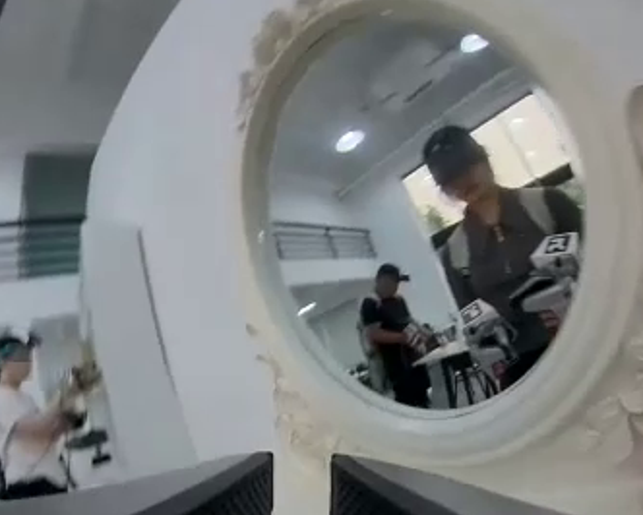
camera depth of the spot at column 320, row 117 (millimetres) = 448
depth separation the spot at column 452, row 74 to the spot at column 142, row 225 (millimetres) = 829
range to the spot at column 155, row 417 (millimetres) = 894
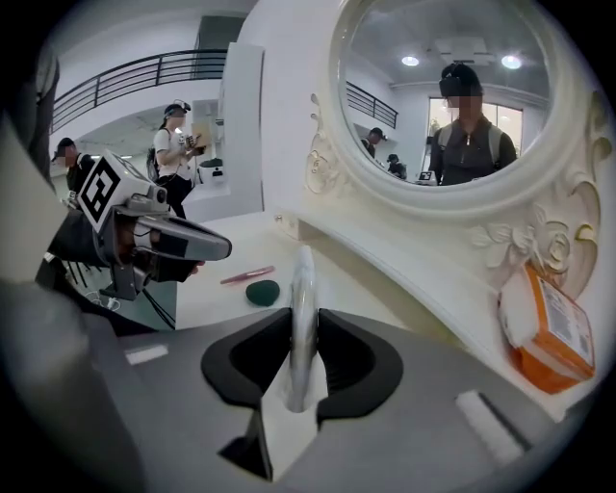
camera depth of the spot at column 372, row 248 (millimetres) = 206
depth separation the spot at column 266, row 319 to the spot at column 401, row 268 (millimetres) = 85
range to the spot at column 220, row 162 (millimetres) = 1880
